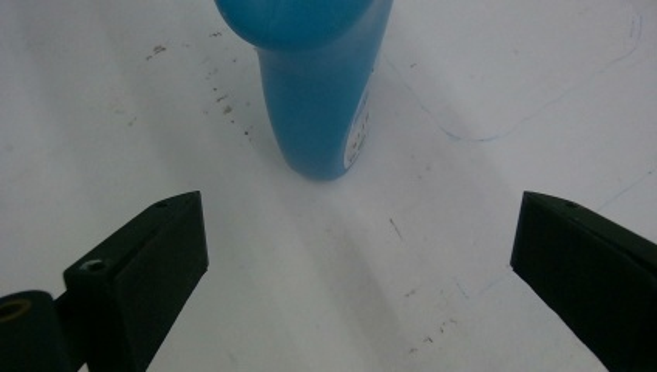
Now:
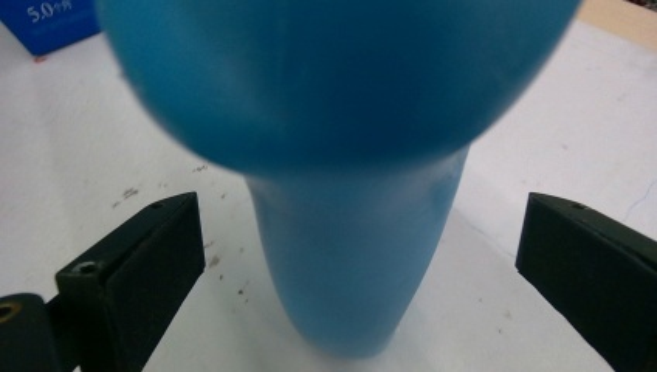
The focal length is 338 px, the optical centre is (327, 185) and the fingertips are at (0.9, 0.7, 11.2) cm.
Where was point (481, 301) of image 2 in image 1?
[411, 157]
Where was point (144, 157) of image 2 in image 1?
[170, 18]
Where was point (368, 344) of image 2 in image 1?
[330, 172]
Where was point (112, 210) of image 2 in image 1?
[146, 61]
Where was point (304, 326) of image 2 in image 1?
[293, 162]
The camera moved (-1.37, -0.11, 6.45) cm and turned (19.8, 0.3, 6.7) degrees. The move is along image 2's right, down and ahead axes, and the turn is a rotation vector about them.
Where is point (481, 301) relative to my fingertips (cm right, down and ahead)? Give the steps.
In image 1: (411, 157)
Lens distortion: small
With the camera's turn undone = (411, 157) rotated by (-19.8, -0.3, -6.7) degrees = (414, 266)
Shift in x = 414 - 481 = -67 px
Pixels from centre = 414 - 327 = 87 px
Depth = (focal length * move right - pixels from centre * move ahead) / shift = (338 * (-1.37) - 87 * 6.45) / (-67) = (-463.06 - 561.15) / (-67) = -1024.21 / (-67) = 15.3 cm
Right of the camera = (x - centre x) * depth / focal length = (481 - 327) * 15.3 / 338 = 7.0 cm
Down from the camera = (y - centre y) * depth / focal length = (301 - 185) * 15.3 / 338 = 5.3 cm
From the fingertips = (right, down, depth) - fingertips = (7.0, 5.3, 15.3) - (0.9, 0.7, 11.2) = (6.1, 4.6, 4.1) cm
If I closed now, would that point be between the fingertips? no
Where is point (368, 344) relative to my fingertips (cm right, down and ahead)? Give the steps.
In image 1: (330, 172)
Lens distortion: small
With the camera's turn undone = (330, 172) rotated by (-19.8, -0.3, -6.7) degrees = (334, 292)
Shift in y = 292 - 344 = -52 px
Pixels from centre = 292 - 185 = 107 px
Depth = (focal length * move down - pixels from centre * move ahead) / shift = (338 * (-0.11) - 107 * 6.45) / (-52) = (-37.18 - 690.15) / (-52) = -727.33 / (-52) = 14.0 cm
Right of the camera = (x - centre x) * depth / focal length = (368 - 327) * 14.0 / 338 = 1.7 cm
Down from the camera = (y - centre y) * depth / focal length = (344 - 185) * 14.0 / 338 = 6.6 cm
From the fingertips = (right, down, depth) - fingertips = (1.7, 6.6, 14.0) - (0.9, 0.7, 11.2) = (0.8, 5.9, 2.8) cm
If I closed now, would that point be between the fingertips? no
